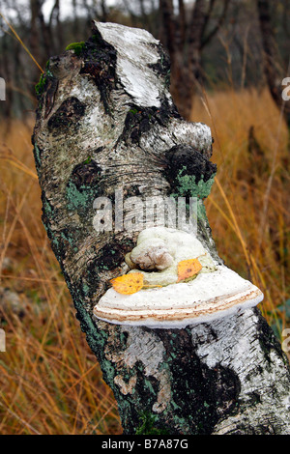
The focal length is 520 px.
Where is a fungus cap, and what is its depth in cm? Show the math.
Location: (179, 295)
Opposite edges: (96, 304), (254, 285)
Apparent size = √((254 − 96)² + (304 − 285)²) = 159 px
Actual size ≈ 19.0 cm
Distance from the camera = focal length × actual size / apparent size = 520 × 19.0 / 159 = 62.1 cm
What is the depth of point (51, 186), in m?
0.789
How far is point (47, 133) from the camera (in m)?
0.802
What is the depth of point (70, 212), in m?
0.774
